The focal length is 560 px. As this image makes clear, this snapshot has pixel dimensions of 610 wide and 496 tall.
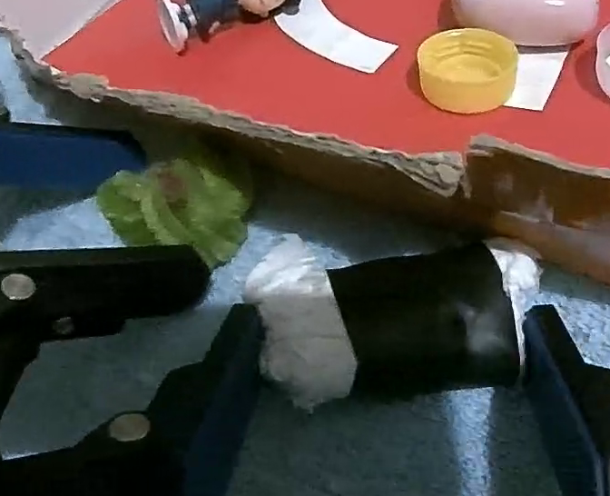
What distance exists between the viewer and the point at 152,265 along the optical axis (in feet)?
0.40

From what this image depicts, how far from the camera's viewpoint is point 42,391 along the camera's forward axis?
0.14 m

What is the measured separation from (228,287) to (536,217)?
0.262ft

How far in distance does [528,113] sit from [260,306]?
0.10m

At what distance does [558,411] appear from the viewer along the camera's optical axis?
0.09 metres

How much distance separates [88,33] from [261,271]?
0.16 meters

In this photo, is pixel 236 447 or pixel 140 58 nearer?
pixel 236 447

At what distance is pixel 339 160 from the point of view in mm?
101

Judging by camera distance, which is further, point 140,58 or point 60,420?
point 140,58

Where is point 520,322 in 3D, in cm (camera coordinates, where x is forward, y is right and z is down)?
(11.2, 4.5, 1.7)

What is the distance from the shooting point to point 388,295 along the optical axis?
0.378 feet

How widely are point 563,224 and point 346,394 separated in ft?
0.18

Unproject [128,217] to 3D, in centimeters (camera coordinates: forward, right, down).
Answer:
(13.7, -4.4, -0.7)

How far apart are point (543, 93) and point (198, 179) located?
0.10m

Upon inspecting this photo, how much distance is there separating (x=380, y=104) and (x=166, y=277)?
8.4 cm

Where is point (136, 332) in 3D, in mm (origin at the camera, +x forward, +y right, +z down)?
(143, -45, 23)

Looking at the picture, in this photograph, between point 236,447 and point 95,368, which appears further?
point 95,368

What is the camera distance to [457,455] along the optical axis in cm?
11.2

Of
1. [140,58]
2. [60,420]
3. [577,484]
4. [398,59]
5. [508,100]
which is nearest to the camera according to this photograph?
[577,484]

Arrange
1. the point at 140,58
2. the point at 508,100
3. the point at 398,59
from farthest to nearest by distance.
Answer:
the point at 140,58 → the point at 398,59 → the point at 508,100

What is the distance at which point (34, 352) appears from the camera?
99mm

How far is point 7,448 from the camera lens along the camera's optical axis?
0.13 metres

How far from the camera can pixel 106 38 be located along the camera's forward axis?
0.704ft
